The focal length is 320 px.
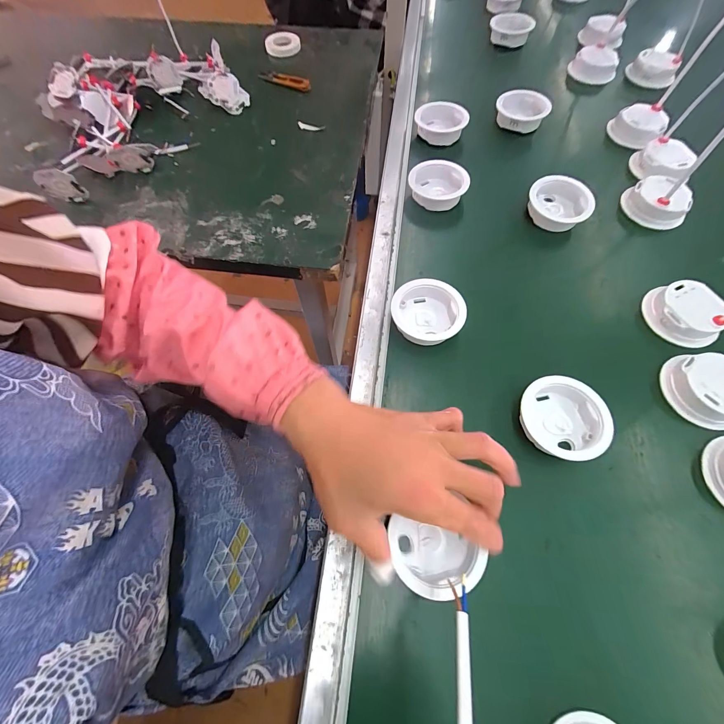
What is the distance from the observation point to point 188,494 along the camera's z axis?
308mm

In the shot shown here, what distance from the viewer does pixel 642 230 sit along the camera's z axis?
40.8 centimetres

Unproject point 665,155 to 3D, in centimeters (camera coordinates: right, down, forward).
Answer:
(38.6, -26.2, 41.2)

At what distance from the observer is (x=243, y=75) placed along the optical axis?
56.3 cm

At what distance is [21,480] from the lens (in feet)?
0.52

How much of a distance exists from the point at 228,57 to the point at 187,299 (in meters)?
0.57

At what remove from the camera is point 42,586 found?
0.553 ft

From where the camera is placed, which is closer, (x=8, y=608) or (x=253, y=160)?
(x=8, y=608)

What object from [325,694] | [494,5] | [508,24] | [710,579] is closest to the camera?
[325,694]

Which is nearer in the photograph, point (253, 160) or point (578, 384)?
point (578, 384)

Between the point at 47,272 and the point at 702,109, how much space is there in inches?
26.29

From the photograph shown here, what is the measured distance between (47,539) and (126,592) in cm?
5.8

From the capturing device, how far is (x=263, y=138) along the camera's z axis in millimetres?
506

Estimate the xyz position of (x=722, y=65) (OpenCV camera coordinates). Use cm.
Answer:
(40.8, -33.6, 36.7)

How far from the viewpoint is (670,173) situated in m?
0.40

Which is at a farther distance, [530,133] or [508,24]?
[508,24]

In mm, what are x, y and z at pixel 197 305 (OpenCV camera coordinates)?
(-129, -44, 254)

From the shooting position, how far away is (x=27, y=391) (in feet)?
0.58

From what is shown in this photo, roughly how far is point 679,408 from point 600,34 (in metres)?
0.67

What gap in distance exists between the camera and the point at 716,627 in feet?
0.78

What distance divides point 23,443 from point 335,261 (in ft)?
1.07

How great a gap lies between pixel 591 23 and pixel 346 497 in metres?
0.85

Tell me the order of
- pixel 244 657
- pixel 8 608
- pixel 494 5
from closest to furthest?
1. pixel 8 608
2. pixel 244 657
3. pixel 494 5
